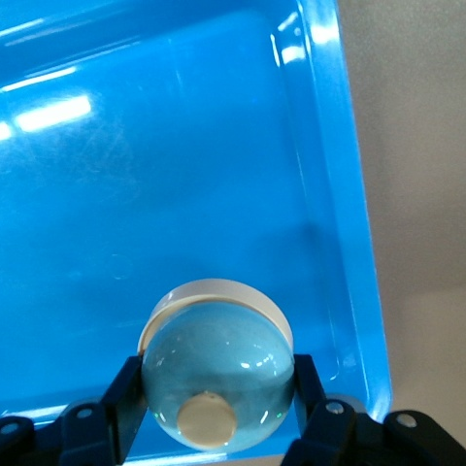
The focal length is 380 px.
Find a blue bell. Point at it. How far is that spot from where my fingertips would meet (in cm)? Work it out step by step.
Where the fingertips would meet: pixel (219, 371), depth ≈ 16.4 cm
Blue bell: pixel (217, 373), depth ≈ 12.8 cm
Ahead = object depth - fingertip depth = 12.8 - 16.4 = -3.6 cm
Right of the fingertips ≈ 0.2 cm
Down from the fingertips ≈ -1.2 cm
Total distance = √(ahead² + right² + down²) = √((-3.6)² + 0.2² + (-1.2)²) = 3.8 cm
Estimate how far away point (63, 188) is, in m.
0.20
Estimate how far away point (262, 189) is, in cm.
19.5
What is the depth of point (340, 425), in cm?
10.4
